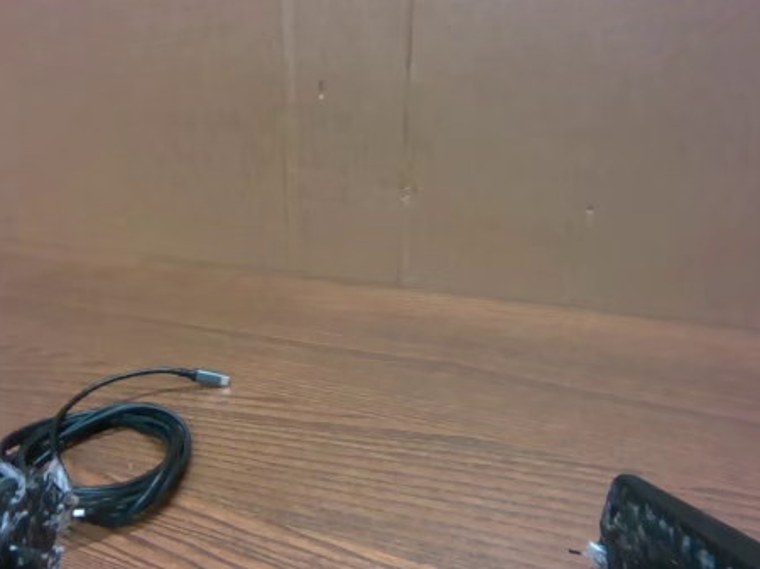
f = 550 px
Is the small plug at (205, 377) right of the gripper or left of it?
left
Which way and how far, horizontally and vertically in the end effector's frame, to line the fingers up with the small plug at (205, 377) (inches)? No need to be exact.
left: 5 and down: 7
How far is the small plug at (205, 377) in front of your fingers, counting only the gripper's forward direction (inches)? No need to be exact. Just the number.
13
